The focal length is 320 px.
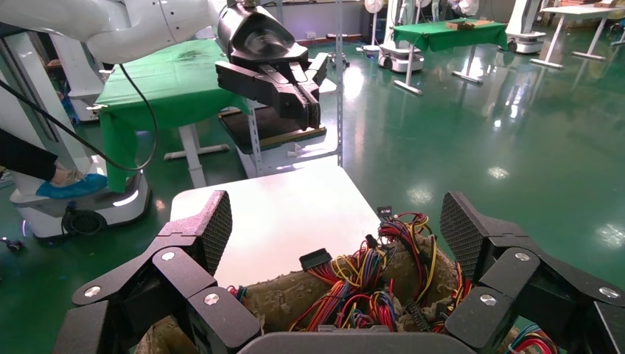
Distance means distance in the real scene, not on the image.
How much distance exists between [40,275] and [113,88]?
3.436 ft

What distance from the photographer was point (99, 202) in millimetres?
1907

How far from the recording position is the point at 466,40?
318.0 cm

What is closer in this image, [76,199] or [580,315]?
[580,315]

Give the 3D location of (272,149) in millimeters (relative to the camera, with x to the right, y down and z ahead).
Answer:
(-226, -167, 1717)

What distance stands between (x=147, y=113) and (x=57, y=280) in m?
0.991

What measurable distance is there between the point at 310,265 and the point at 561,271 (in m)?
0.347

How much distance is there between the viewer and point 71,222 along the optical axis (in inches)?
71.79

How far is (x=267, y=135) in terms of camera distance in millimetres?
1754

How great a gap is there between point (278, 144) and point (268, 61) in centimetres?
142.4

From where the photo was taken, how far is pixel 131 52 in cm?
52.8

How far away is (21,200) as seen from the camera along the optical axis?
175.1cm

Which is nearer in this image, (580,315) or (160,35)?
(580,315)

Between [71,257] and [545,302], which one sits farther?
[71,257]

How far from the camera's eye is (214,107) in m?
1.495

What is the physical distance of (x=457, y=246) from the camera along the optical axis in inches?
5.19

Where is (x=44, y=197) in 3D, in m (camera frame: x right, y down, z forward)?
(-1.503, 0.093, 1.771)

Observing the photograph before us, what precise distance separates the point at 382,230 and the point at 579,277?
384 mm

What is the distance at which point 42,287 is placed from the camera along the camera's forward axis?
158.7 cm

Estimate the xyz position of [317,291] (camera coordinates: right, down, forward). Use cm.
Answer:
(0.3, 14.4, 41.7)

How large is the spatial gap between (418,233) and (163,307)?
417 mm

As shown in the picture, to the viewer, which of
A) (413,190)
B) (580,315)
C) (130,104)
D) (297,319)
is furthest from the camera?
(413,190)

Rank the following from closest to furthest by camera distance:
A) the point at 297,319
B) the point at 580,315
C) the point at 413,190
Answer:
1. the point at 580,315
2. the point at 297,319
3. the point at 413,190
